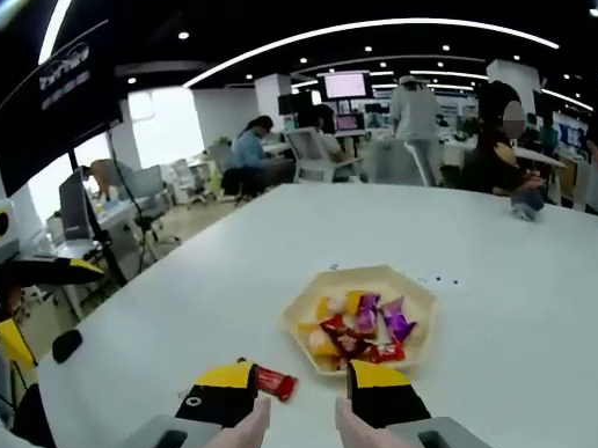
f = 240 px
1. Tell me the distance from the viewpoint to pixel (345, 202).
Its depth is about 31.6 inches.
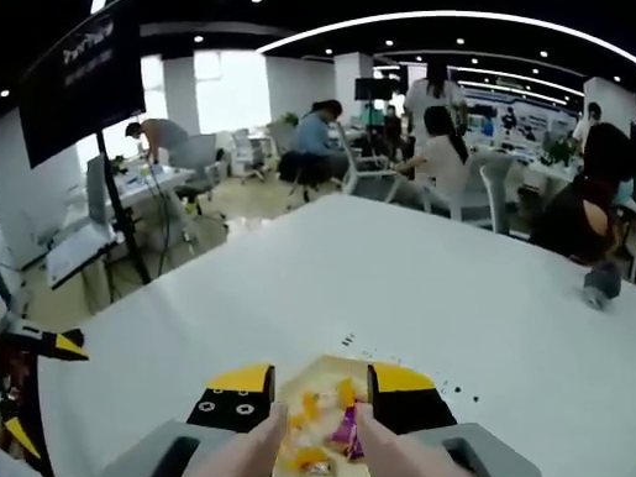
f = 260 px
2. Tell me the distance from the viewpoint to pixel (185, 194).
Its depth is about 92.6 inches.
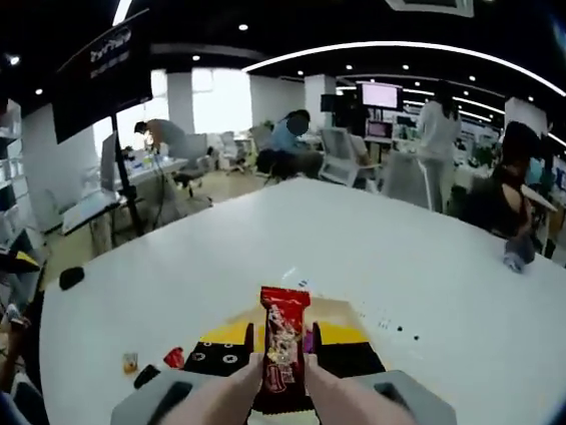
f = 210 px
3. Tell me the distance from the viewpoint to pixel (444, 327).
Its depth is about 8.3 inches.
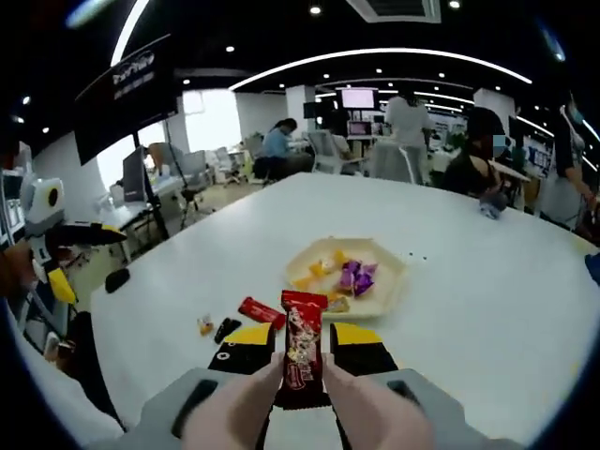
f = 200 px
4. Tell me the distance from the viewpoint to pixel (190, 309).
Its depth is about 10.5 inches.
